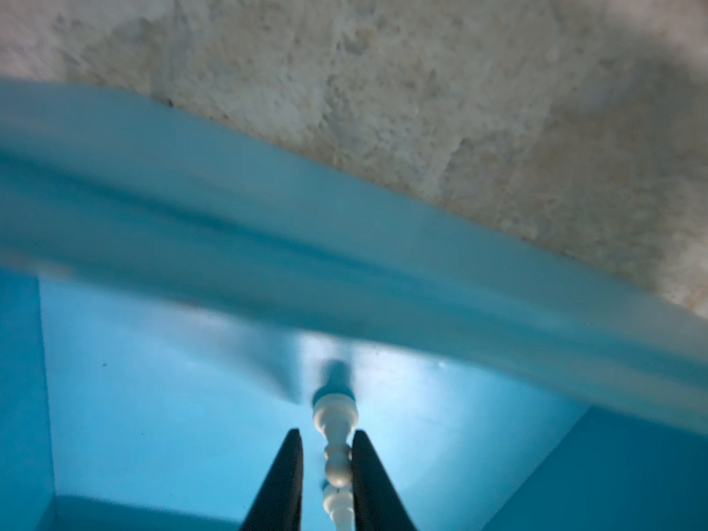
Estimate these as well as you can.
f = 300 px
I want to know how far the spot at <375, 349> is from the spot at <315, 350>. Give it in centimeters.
1.9 centimeters
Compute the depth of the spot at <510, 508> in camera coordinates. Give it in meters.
0.133 meters
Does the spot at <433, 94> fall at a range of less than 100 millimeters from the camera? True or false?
true
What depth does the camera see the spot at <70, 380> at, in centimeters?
8.6 centimeters
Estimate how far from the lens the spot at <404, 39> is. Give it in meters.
0.068 meters
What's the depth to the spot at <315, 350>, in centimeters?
9.3 centimeters
